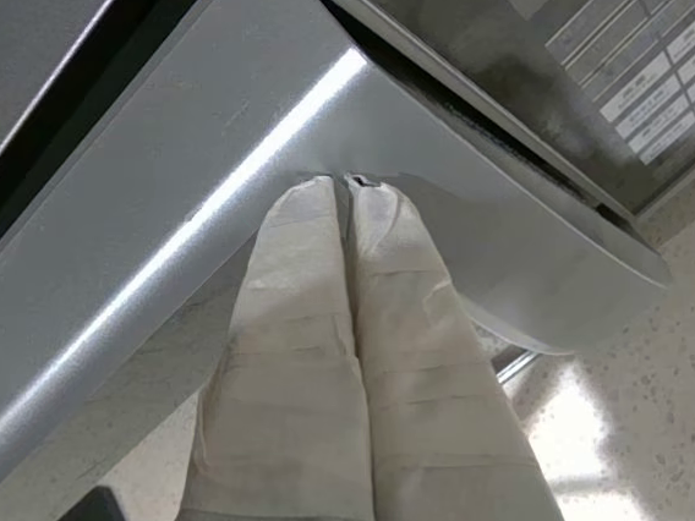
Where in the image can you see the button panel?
(674, 15)

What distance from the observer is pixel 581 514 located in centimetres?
35.6

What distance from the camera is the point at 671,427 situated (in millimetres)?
343

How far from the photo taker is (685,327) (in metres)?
0.345

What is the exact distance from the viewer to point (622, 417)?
0.352 metres

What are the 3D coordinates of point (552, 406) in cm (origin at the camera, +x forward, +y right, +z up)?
(36.6, 9.1, -6.6)

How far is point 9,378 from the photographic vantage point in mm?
148

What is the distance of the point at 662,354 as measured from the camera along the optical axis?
34.7cm

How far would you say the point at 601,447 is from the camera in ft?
1.164

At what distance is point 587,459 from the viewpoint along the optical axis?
35.7cm

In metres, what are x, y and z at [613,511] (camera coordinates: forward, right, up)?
(0.351, 0.113, -0.107)
